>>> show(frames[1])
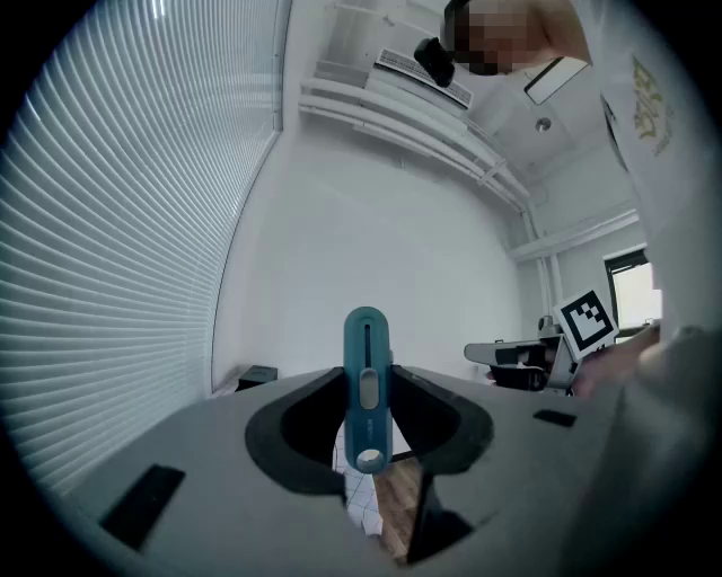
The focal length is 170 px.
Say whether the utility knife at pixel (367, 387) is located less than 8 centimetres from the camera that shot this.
No
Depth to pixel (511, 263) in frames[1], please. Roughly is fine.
178 centimetres
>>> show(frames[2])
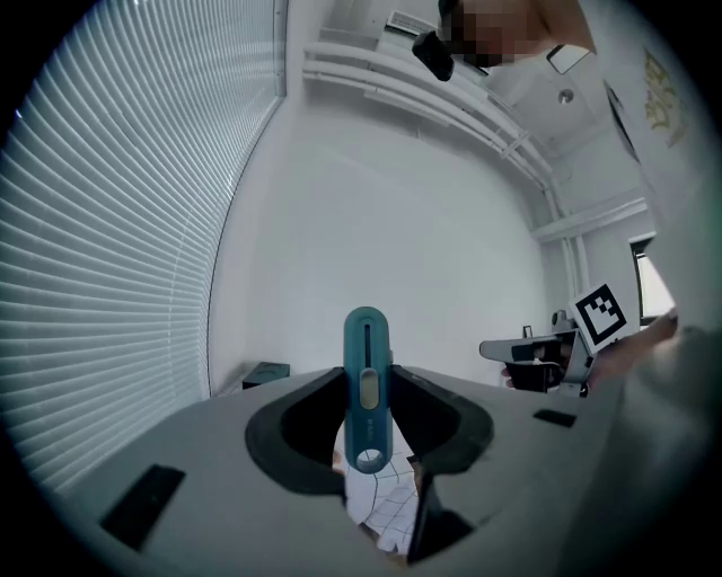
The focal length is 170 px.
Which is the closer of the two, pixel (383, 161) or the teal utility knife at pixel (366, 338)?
The teal utility knife at pixel (366, 338)
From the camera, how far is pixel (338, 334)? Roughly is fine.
84 centimetres
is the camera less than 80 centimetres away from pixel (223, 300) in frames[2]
Yes
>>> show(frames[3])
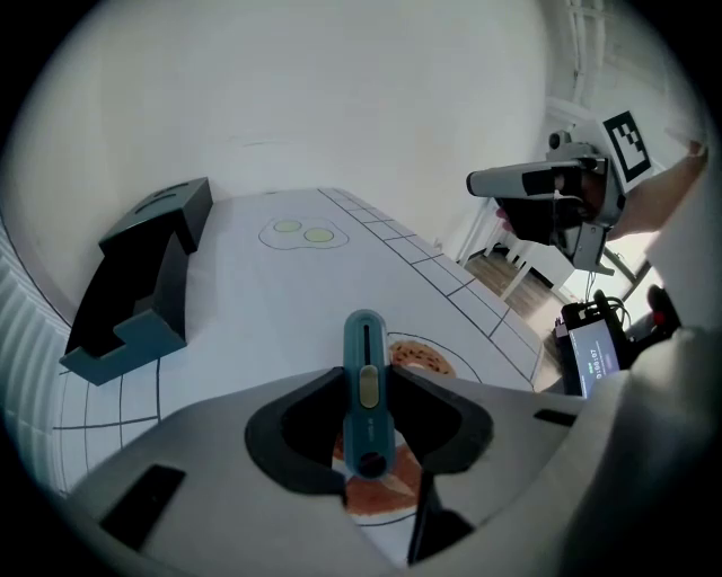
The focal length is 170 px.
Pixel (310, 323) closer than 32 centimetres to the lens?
Yes
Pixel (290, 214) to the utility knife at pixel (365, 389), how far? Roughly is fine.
32 centimetres
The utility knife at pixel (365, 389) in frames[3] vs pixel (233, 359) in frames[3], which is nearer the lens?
The utility knife at pixel (365, 389) in frames[3]
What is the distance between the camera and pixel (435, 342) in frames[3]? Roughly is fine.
15 centimetres
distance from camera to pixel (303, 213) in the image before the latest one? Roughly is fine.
88 centimetres
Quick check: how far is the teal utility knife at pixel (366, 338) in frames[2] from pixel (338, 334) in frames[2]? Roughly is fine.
76 centimetres
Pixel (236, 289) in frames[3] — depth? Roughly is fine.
16 centimetres
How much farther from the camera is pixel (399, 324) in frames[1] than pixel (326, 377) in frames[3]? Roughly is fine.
107 centimetres
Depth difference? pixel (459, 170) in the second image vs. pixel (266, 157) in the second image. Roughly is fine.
54 centimetres
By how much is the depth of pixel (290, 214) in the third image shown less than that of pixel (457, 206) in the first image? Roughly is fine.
131 centimetres
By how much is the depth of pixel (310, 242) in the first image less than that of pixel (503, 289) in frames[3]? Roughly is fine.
46 centimetres
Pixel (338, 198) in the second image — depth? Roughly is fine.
94 centimetres
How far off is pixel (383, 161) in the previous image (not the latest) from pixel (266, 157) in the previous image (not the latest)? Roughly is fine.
77 centimetres
